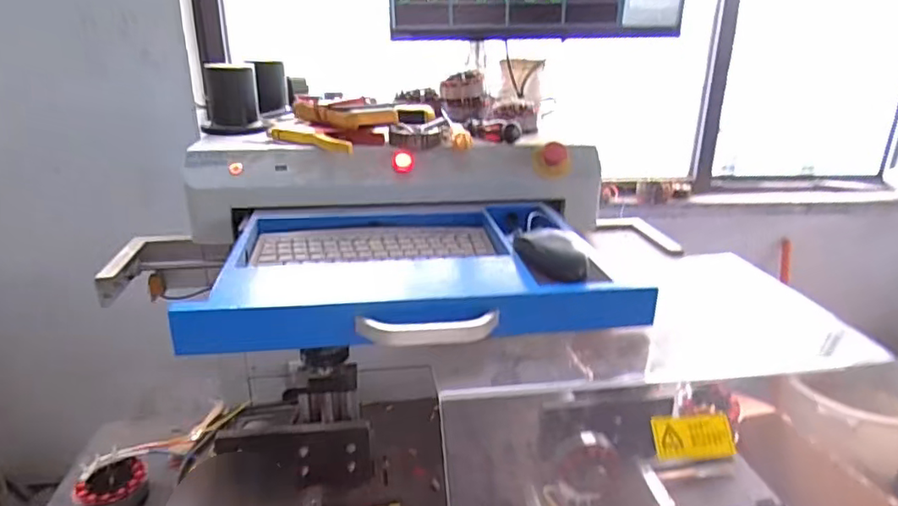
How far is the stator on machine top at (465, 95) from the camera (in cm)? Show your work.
Edges: (462, 71), (462, 122)
True span ≈ 9.2 cm
Span in the image = 122 − 71 = 51 px
Focal length ≈ 580 px
Depth = focal length × true span / span in the image = 580 × 9.2 / 51 = 104.6 cm
